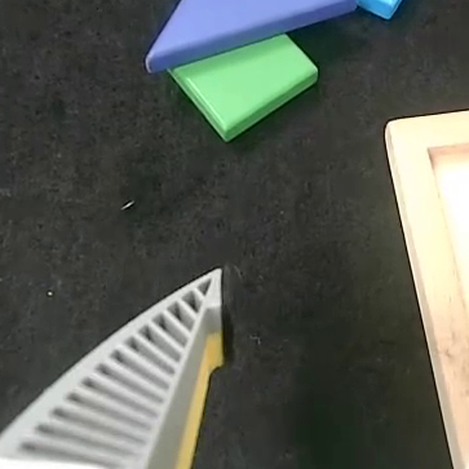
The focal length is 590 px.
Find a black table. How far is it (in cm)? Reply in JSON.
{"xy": [16, 212], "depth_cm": 17.1}
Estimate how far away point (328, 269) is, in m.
0.164
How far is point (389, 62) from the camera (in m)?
0.184
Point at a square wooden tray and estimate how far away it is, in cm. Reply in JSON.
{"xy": [421, 224], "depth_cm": 16.2}
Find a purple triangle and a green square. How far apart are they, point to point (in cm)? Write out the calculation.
Purple triangle: at (240, 4), depth ≈ 17.2 cm
Green square: at (244, 82), depth ≈ 17.3 cm
Difference across the image ≈ 2.2 cm
Depth difference = 17.3 - 17.2 = 0.1 cm
Total distance = √(difference across the image² + depth difference²) = √(2.2² + 0.1²) = 2.2 cm
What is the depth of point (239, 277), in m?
0.163
